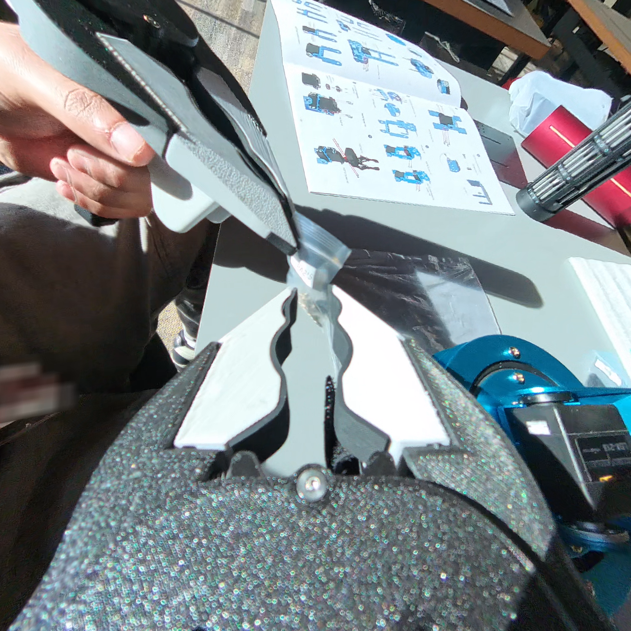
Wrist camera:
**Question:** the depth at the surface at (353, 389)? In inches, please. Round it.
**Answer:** 3

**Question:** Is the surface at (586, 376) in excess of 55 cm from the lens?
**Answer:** No

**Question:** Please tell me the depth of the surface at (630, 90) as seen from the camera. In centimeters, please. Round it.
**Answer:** 113

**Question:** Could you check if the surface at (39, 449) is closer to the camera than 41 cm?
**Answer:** Yes

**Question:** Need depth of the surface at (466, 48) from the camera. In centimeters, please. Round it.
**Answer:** 81

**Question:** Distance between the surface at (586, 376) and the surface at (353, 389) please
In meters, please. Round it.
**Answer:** 0.33

